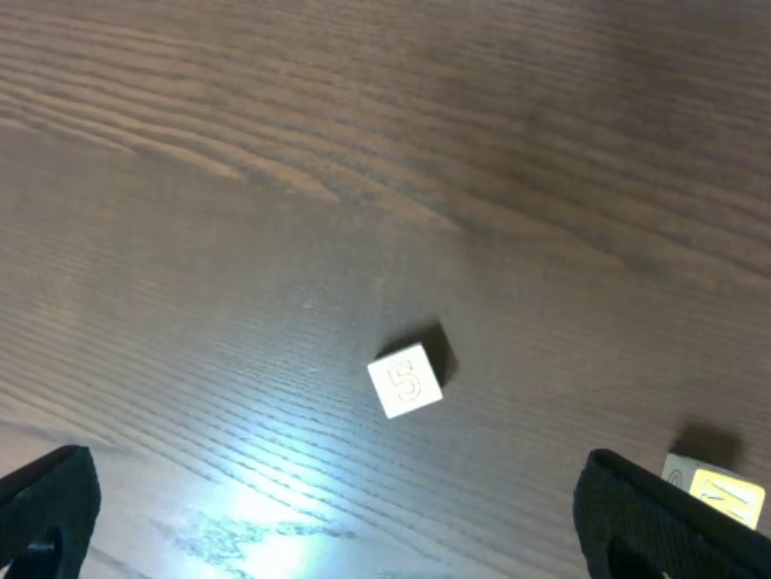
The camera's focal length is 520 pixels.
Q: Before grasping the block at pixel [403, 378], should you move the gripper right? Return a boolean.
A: true
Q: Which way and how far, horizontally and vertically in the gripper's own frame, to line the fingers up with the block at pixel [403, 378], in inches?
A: right 1.5 inches; down 3.4 inches
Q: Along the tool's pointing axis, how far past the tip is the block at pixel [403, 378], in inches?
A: 6.0 inches
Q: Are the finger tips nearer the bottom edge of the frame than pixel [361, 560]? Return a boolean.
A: false
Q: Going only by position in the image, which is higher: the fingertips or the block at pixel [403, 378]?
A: the block at pixel [403, 378]
